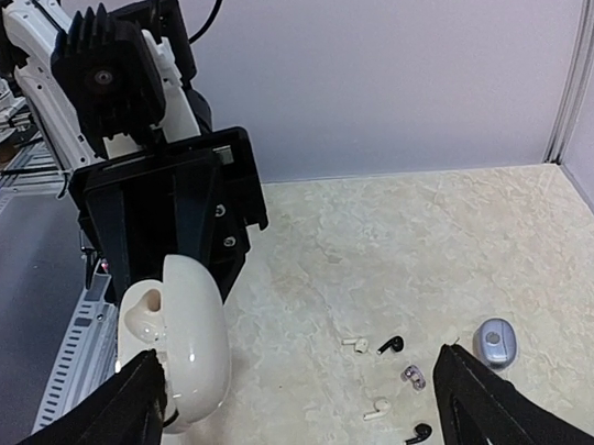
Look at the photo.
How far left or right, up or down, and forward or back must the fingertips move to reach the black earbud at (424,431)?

5.1 in to the right, 10.8 in down and 4.3 in forward to get there.

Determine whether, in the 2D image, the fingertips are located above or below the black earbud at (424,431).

In the 2D image, the fingertips are above the black earbud at (424,431).

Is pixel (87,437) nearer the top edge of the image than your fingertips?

No.

